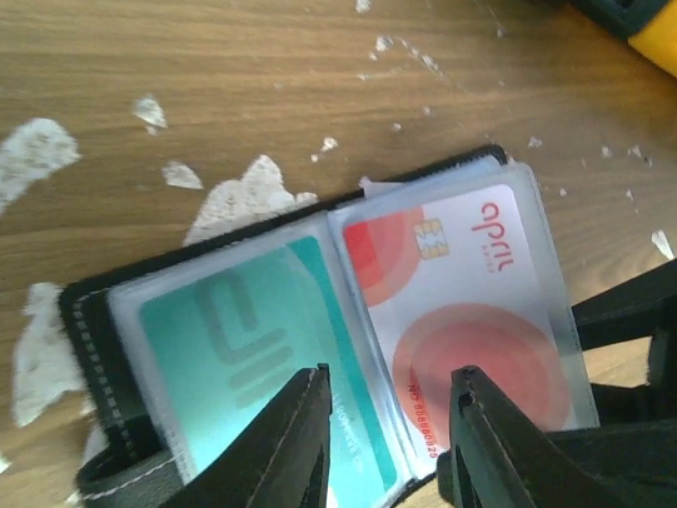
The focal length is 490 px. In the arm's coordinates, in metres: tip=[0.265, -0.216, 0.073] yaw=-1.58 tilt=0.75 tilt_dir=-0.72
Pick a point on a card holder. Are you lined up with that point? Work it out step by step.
Card holder: at (128, 481)
Where the gripper would land if lowered straight down: (296, 360)
Gap right in the image ~ -0.042 m
Gap up in the image ~ -0.022 m
Image right, in the arm's axes = (cos(yaw), sin(yaw)) = (cos(-1.58), sin(-1.58)) = (-0.009, -1.000)
Image up, in the arm's axes = (-sin(yaw), cos(yaw)) = (1.000, -0.009)
Move = gap right * image right + gap up * image up = -0.042 * (-0.009, -1.000) + (-0.022) * (1.000, -0.009) = (-0.022, 0.042) m
New position = tip + move = (0.265, -0.216) + (-0.022, 0.042) = (0.243, -0.174) m
Distance to move = sqrt((-0.022)**2 + 0.042**2) = 0.047 m
Lined up (within 0.02 m)? 0.047 >= 0.02, so no
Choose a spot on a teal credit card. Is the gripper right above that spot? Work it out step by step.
Teal credit card: at (233, 333)
Where the gripper would land if lowered straight down: (296, 360)
Gap right in the image ~ -0.018 m
Gap up in the image ~ 0.010 m
Image right, in the arm's axes = (cos(yaw), sin(yaw)) = (cos(-1.58), sin(-1.58)) = (-0.009, -1.000)
Image up, in the arm's axes = (-sin(yaw), cos(yaw)) = (1.000, -0.009)
Move = gap right * image right + gap up * image up = -0.018 * (-0.009, -1.000) + 0.010 * (1.000, -0.009) = (0.010, 0.018) m
New position = tip + move = (0.265, -0.216) + (0.010, 0.018) = (0.275, -0.198) m
Distance to move = sqrt(0.010**2 + 0.018**2) = 0.021 m
Lined up (within 0.02 m)? 0.021 >= 0.02, so no
